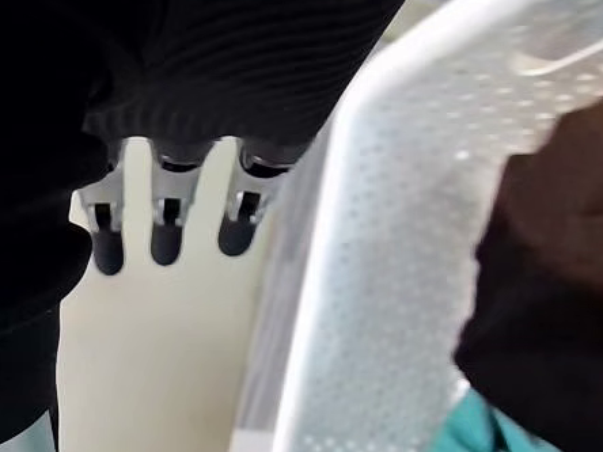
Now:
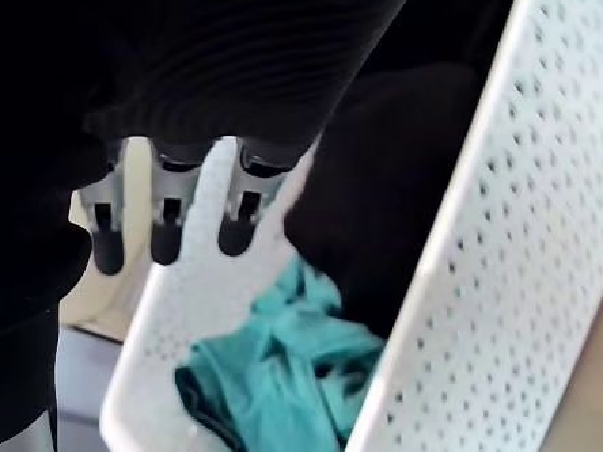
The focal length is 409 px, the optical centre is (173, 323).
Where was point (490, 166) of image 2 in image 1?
out of view
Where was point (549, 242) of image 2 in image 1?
out of view
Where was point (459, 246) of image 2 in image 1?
out of view
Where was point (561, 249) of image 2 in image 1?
out of view
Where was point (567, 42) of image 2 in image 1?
out of view
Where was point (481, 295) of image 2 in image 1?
out of view
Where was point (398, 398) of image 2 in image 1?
out of view
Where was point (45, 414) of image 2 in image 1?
on the gripper
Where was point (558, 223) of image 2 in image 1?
out of view
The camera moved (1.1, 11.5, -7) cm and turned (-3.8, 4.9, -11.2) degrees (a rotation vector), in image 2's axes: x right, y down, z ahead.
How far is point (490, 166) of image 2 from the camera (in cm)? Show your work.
Match in image 1: out of view, so can't triangulate
Estimated depth ≈ 13.9 cm
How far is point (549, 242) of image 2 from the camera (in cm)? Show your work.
Match in image 1: out of view, so can't triangulate
Estimated depth ≈ 15.7 cm
